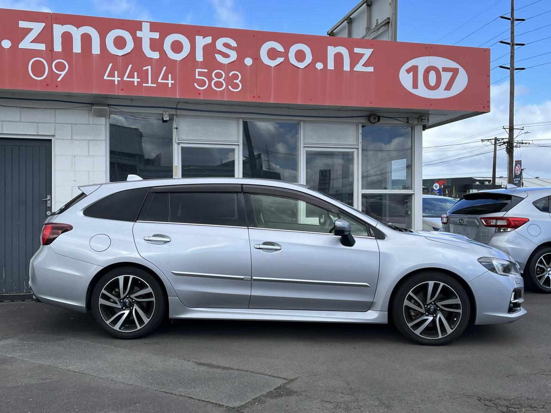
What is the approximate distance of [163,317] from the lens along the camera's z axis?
511 cm

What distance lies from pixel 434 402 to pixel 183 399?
6.04ft

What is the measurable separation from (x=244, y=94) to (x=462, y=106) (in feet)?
12.3

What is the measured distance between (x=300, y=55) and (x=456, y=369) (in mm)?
5350

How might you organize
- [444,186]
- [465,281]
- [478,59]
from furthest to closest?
[444,186] → [478,59] → [465,281]

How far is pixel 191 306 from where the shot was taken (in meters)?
5.06

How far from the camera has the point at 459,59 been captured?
836cm

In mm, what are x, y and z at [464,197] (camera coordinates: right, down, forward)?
(3443, -168, 8891)

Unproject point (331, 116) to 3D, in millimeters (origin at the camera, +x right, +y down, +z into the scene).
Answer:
(992, -1597, 8695)

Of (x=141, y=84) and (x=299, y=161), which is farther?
(x=299, y=161)

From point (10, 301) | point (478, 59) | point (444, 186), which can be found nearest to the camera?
point (10, 301)

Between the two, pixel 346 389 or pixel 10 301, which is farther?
pixel 10 301

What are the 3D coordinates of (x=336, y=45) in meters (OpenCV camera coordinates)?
(0.99, -2.62, 7.93)

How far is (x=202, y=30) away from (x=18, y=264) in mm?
4583

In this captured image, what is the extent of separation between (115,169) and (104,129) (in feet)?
2.18

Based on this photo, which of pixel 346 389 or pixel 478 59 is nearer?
pixel 346 389

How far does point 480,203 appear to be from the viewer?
8367mm

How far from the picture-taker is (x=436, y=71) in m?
8.26

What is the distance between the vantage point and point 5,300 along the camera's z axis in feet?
23.5

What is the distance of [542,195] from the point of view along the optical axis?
26.5ft

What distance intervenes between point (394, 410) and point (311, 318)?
1.63m

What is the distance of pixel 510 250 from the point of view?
775cm

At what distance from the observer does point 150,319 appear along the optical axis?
504 centimetres
